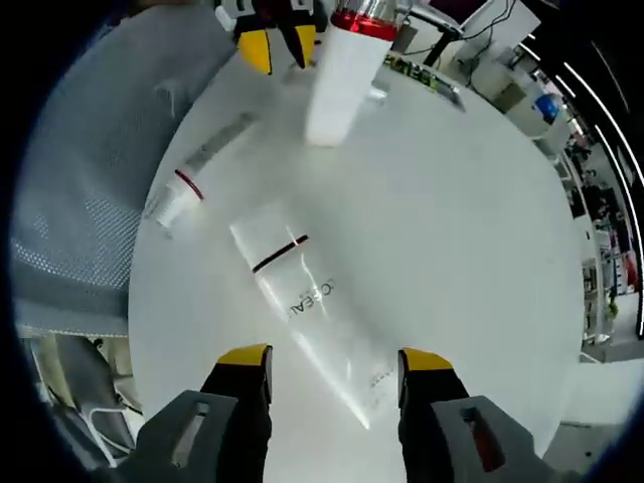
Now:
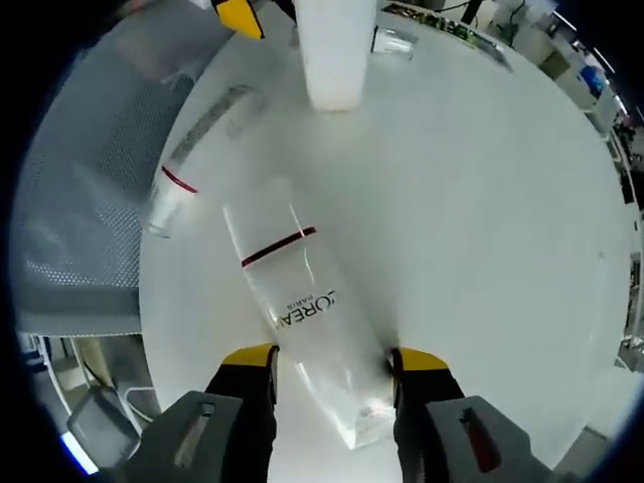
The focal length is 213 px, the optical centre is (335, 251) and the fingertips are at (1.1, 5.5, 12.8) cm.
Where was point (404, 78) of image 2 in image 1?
[378, 118]
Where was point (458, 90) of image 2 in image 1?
[421, 128]
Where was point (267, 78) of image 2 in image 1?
[264, 108]
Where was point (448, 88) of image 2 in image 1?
[413, 126]
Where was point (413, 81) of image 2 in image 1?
[386, 119]
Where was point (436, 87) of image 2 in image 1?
[404, 125]
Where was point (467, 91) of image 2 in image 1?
[428, 129]
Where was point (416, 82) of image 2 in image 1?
[389, 120]
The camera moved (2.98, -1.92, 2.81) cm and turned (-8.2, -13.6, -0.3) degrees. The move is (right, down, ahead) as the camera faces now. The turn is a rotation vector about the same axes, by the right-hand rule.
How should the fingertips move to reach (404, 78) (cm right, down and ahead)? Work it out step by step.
Same point in image 1: (378, 118)
Lens distortion: too large to triangulate
Estimated depth ≈ 13.3 cm
Right of the camera ≈ 6.0 cm
Down from the camera ≈ -15.1 cm
From the fingertips = (right, down, depth) - fingertips = (6.0, -15.1, 13.3) - (1.1, 5.5, 12.8) = (4.9, -20.6, 0.5) cm
If I closed now, would that point be between the fingertips? no
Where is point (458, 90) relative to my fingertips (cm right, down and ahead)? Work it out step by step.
Same point in image 1: (421, 128)
Lens distortion: too large to triangulate
Estimated depth ≈ 13.3 cm
Right of the camera ≈ 11.7 cm
Down from the camera ≈ -15.5 cm
From the fingertips = (right, down, depth) - fingertips = (11.7, -15.5, 13.3) - (1.1, 5.5, 12.8) = (10.6, -21.0, 0.5) cm
If I closed now, would that point be between the fingertips? no
